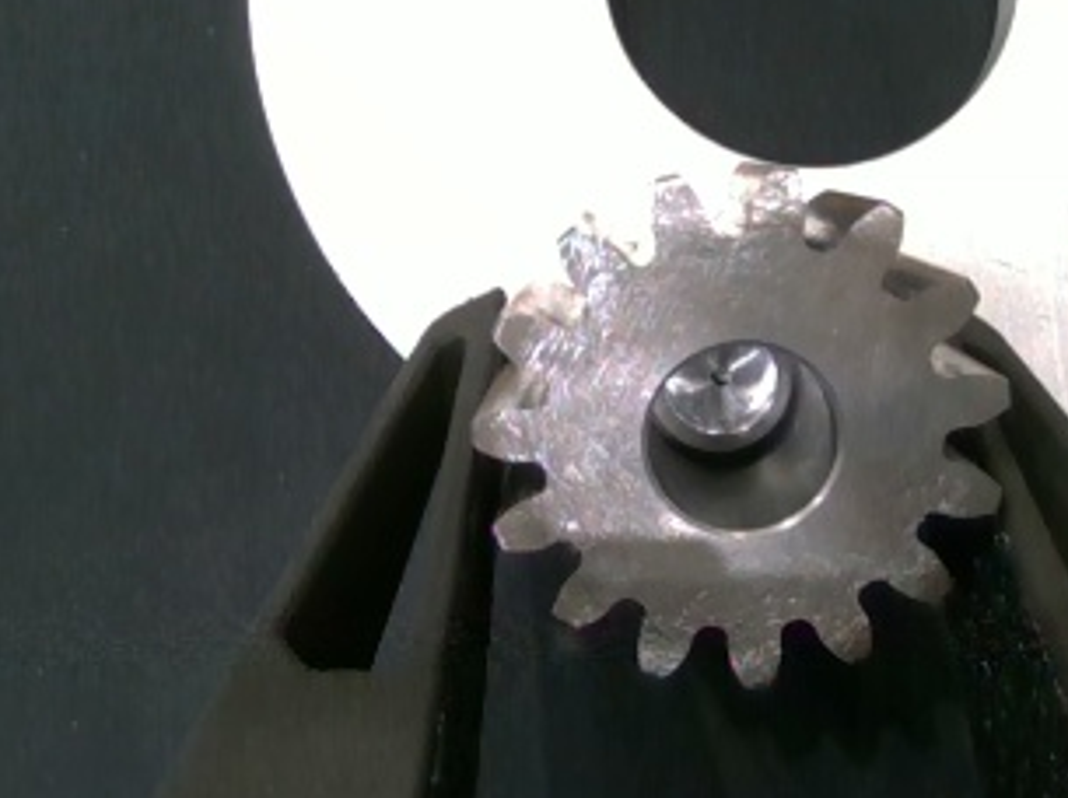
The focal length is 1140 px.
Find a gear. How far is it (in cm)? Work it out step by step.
Position in the image: (793, 439)
Endpoints: (487, 396), (947, 447)
Size in the image = sqrt((947 - 487)^2 + (447 - 396)^2) = 463 px
Physical size: about 3.7 cm
Depth = focal length * physical size / size in the image = 1140 * 3.7 / 463 = 9.1 cm
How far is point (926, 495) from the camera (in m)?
0.09
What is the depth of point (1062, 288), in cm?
13.5
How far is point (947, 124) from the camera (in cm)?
13.6
